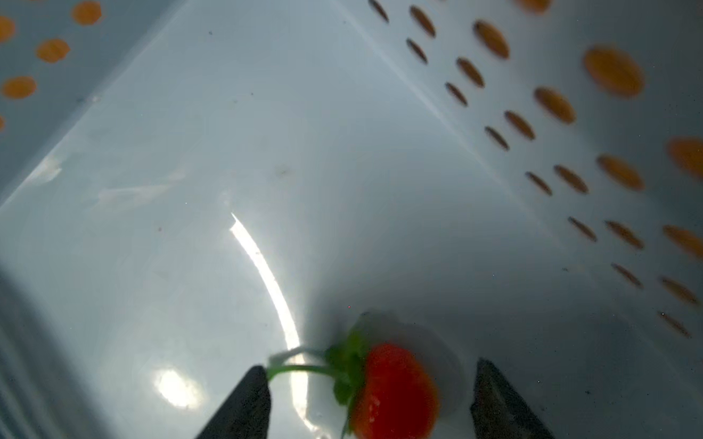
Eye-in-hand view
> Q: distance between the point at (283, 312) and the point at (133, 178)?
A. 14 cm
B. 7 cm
B. 7 cm
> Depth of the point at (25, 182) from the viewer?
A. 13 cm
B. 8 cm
A. 13 cm
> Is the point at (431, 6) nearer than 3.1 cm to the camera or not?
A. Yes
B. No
B. No
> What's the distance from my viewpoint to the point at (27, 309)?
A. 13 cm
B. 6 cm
A. 13 cm
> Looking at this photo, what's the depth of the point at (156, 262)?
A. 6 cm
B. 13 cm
B. 13 cm
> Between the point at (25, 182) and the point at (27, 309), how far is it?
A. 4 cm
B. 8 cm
A. 4 cm
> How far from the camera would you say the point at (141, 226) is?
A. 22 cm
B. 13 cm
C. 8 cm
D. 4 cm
B. 13 cm
